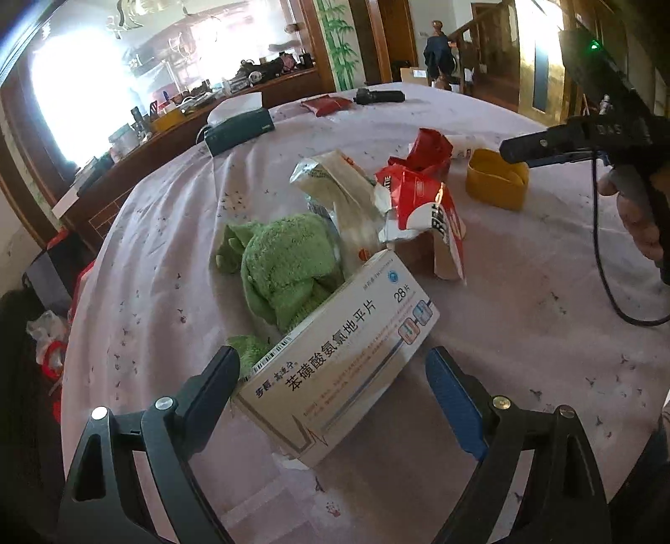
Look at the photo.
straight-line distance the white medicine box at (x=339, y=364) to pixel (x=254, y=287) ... 64 millimeters
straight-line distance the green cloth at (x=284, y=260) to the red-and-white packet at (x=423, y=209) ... 84 millimeters
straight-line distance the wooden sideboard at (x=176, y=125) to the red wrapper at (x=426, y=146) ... 803 millimeters
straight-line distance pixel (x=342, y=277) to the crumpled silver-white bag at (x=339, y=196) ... 72 millimeters
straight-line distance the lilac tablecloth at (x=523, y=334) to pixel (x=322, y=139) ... 380 millimeters
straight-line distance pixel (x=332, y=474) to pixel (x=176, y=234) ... 300 millimeters
